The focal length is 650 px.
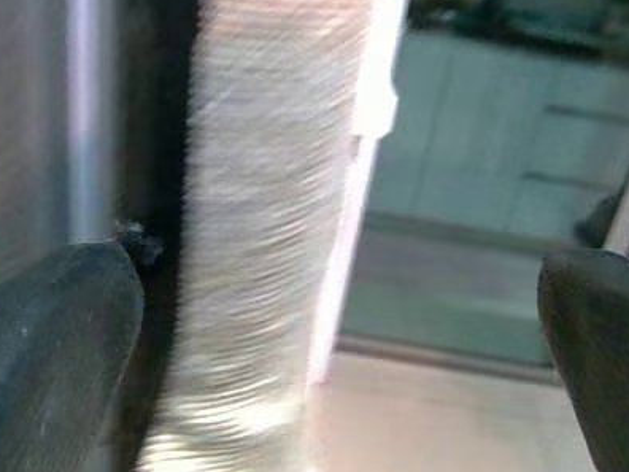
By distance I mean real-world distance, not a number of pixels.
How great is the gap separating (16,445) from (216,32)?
0.197ft

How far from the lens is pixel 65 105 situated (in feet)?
0.341

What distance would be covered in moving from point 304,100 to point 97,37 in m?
0.035

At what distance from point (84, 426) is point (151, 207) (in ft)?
0.123

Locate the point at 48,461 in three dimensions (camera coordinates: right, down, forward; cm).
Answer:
(-2.9, 2.4, 6.9)

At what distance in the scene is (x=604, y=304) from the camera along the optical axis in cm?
8.3

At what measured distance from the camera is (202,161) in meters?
0.106

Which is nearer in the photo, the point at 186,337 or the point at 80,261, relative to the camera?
the point at 80,261

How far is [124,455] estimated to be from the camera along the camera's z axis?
118mm

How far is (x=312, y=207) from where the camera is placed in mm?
109

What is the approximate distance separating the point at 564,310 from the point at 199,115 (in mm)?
61

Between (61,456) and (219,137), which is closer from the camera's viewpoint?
(61,456)

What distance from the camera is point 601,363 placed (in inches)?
3.36

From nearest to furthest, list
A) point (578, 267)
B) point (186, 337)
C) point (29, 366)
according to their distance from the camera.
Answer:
point (29, 366)
point (578, 267)
point (186, 337)

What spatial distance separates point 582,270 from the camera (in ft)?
0.297

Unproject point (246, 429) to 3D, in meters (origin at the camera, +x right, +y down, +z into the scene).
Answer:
(-0.013, 0.036, 0.123)

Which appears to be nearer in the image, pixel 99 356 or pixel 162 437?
pixel 99 356

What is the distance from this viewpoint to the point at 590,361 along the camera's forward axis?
0.088m

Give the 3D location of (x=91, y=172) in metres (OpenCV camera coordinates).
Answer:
(-0.038, -0.011, 0.109)

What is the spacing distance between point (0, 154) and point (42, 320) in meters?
0.050

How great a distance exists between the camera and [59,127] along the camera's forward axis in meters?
0.106

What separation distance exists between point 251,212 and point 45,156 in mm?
37

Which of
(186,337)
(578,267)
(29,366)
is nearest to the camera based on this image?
(29,366)
